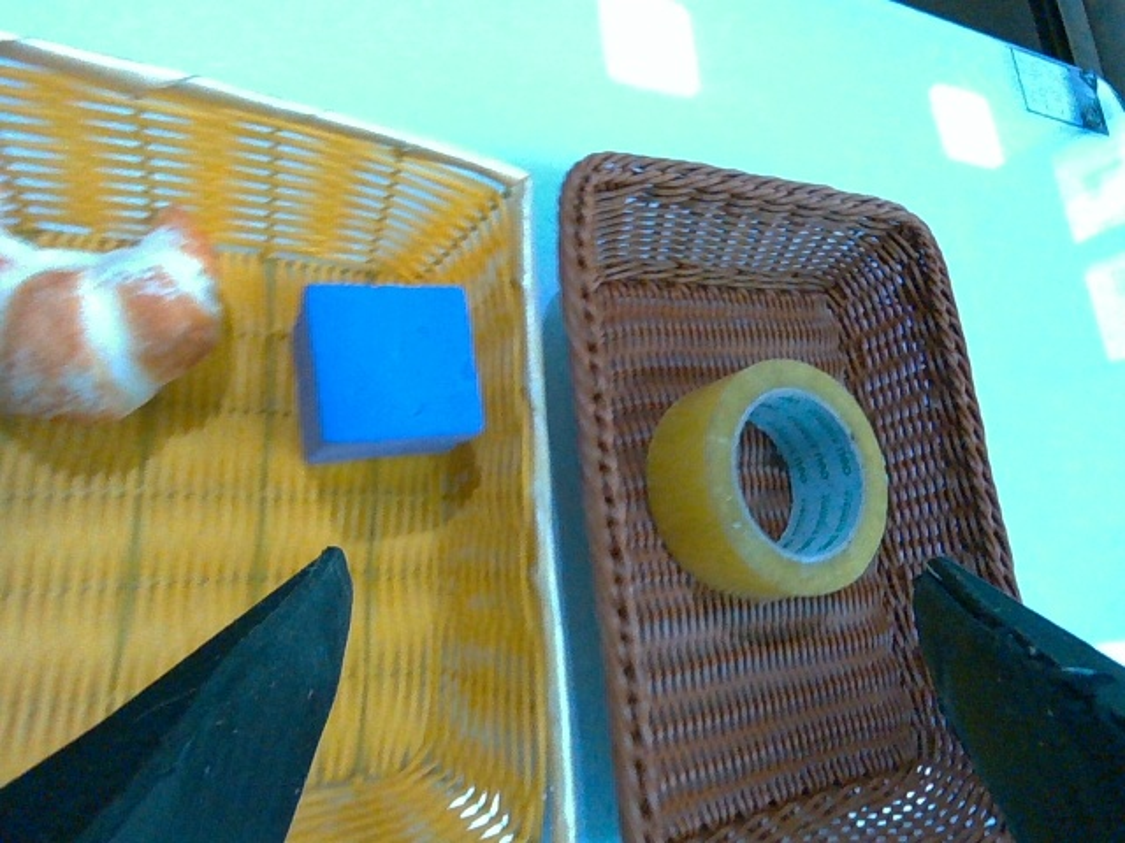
Teleop here, how wide is the tape so I can set the jaws?
(1) 0.119 m
(2) 0.194 m
(1) 0.119 m

Which is the closer of the two, the tape or the yellow basket?
(1) the tape
(2) the yellow basket
(2) the yellow basket

Estimate, in the real 3D scene, the distance from the tape at x=821, y=434 to the yellow basket at x=153, y=522.
(1) 0.195 m
(2) 0.301 m
(2) 0.301 m

